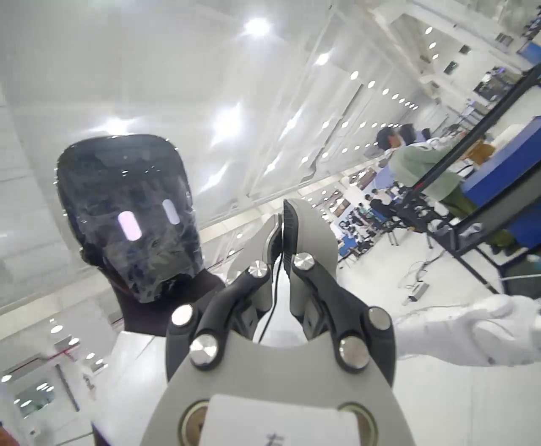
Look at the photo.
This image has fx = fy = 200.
<question>how far between the spot at pixel 321,26 and the spot at pixel 135,111
(Unit: m)</question>
<answer>Approx. 3.59m</answer>
<question>Quick one: depth of the spot at pixel 443,104 in m?</question>
<answer>Approx. 5.63m</answer>
<question>For the log: distance between the spot at pixel 240,312 and the spot at pixel 443,104 in m?</question>
<answer>Approx. 8.00m</answer>
<question>how far the spot at pixel 429,374 from the spot at pixel 143,39
(Unit: m)</question>
<answer>Approx. 4.55m</answer>
<question>What distance separates the spot at pixel 120,99 from the camera in m?</question>
<answer>Approx. 2.68m</answer>
